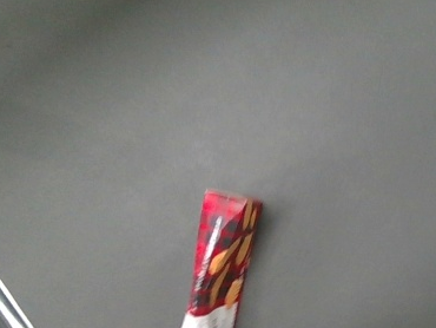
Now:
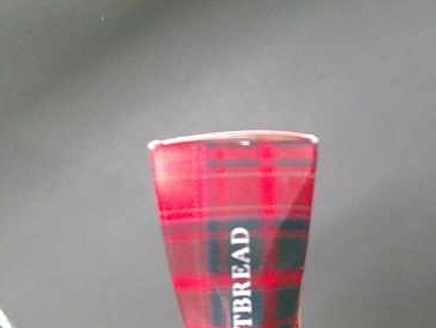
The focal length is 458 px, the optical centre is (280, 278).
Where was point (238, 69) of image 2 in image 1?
[250, 27]
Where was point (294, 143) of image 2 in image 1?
moved
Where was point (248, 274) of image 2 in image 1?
moved
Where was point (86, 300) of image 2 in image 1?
[94, 275]
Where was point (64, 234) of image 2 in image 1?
[72, 205]
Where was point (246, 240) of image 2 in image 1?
moved
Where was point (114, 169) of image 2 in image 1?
[124, 136]
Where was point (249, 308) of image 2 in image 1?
moved
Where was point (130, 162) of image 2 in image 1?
[140, 128]
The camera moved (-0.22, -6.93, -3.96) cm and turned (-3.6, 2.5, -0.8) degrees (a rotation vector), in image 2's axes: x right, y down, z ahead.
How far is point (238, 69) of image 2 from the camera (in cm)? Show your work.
Same point in image 1: (250, 27)
Lens distortion: small
Without the rotation = (250, 27) rotated by (3.6, -2.5, 0.8) degrees = (232, -13)
Disparity in y = -13 − 69 = -82 px
Pixels from centre = -13 − 278 = -291 px
Depth = (focal length × move down − pixels from centre × move ahead) / disparity = (458 × (-6.93) − (-291) × (-3.96)) / (-82) = (-3173.94 − 1152.36) / (-82) = -4326.3 / (-82) = 52.8 cm
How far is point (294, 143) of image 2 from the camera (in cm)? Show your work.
Same point in image 1: it moved, so can't triangulate
Depth ≈ 10.8 cm
